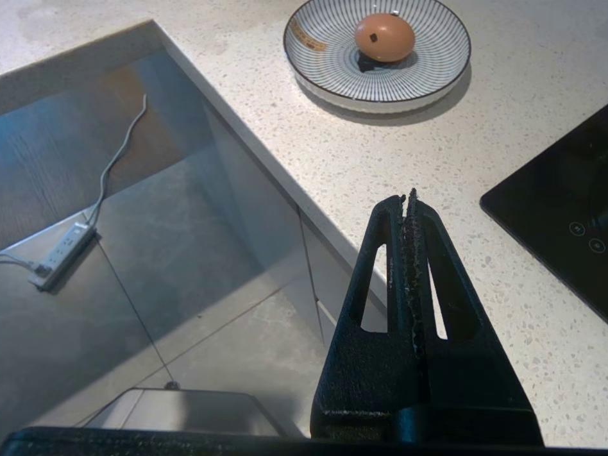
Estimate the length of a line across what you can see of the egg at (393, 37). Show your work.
Real size ≈ 5.7 cm
Endpoints: (354, 37), (415, 37)
Size in pixels = 415 - 354 = 61 px
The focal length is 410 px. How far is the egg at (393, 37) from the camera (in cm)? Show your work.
Distance = focal length × real size / size in pixels = 410 × 5.7 / 61 = 38.3 cm
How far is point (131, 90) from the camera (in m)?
1.55
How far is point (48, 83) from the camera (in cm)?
42.7
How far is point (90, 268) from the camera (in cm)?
118.5
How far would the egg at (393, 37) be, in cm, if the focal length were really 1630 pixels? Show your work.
Distance = focal length × real size / size in pixels = 1630 × 5.7 / 61 = 152.3 cm
